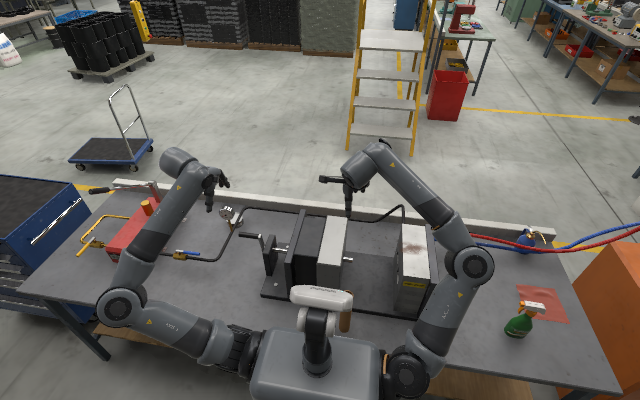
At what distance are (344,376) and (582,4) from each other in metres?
8.529

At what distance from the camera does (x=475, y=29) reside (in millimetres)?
4928

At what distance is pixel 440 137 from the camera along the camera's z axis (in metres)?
4.203

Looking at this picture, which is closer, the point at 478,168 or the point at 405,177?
the point at 405,177

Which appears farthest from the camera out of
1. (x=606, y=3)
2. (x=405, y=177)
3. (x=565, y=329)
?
(x=606, y=3)

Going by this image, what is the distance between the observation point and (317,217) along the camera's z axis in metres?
1.893

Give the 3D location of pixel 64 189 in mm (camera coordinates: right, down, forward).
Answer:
(-1494, -61, 1899)

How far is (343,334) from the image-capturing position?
4.494ft

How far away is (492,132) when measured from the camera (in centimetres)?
430.0

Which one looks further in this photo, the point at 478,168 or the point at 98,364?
the point at 478,168

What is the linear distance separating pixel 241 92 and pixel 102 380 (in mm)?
4305

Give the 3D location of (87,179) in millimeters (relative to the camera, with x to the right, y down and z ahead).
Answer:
(-2531, -223, 3534)

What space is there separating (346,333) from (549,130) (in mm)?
4449

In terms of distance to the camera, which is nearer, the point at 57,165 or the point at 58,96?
the point at 57,165

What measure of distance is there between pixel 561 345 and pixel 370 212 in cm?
101.6

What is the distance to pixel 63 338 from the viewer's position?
221.9cm

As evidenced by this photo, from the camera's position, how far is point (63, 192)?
6.217ft

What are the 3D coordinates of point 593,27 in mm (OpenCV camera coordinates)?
(4261, -2688, 5059)

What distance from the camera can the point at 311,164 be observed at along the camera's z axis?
375.0 cm

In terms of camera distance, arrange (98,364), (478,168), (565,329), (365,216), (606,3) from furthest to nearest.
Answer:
(606,3)
(478,168)
(98,364)
(365,216)
(565,329)

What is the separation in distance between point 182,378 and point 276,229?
115.1 centimetres

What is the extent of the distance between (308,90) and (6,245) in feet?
14.457

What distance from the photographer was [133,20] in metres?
6.909
